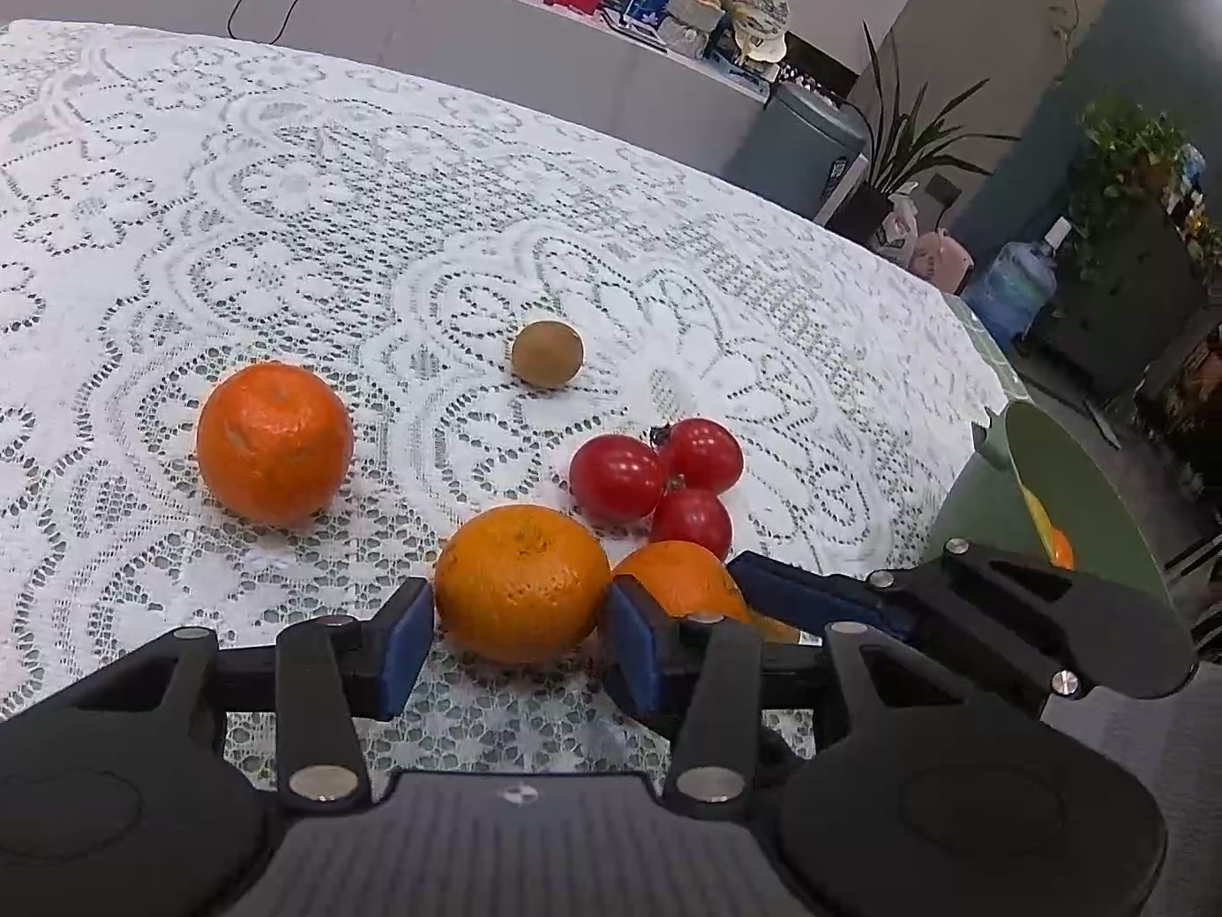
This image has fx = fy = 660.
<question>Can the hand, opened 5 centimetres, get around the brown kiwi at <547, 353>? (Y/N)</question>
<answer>Y.</answer>
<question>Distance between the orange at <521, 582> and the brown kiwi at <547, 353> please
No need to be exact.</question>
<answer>About 12 centimetres.</answer>
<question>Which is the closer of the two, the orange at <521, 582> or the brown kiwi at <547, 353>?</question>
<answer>The orange.</answer>
